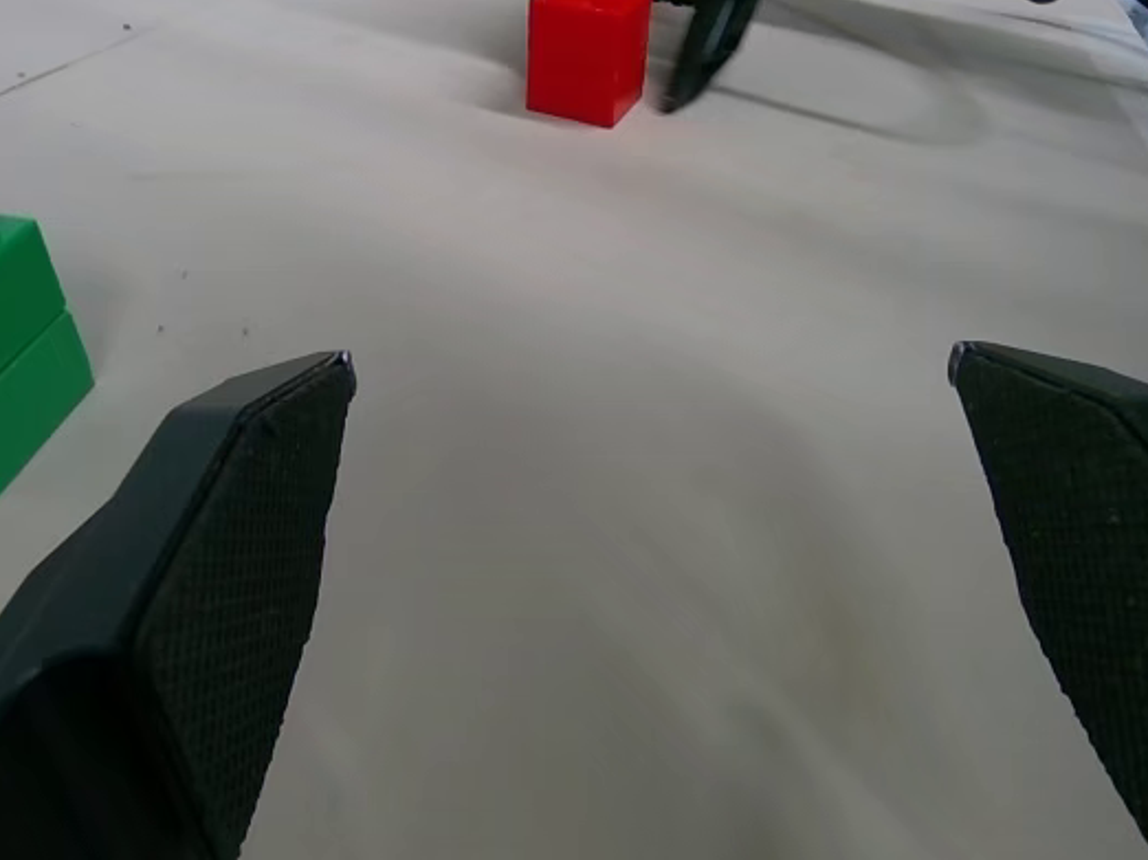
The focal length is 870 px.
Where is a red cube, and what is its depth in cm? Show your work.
Location: (590, 23)
Opposite edges: (528, 40), (644, 50)
Apparent span = √((644 − 528)² + (50 − 40)²) = 116 px
True span ≈ 3.9 cm
Depth = focal length × true span / apparent span = 870 × 3.9 / 116 = 29.2 cm
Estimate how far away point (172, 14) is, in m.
0.351
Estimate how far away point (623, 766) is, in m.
0.119
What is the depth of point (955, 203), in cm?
26.1
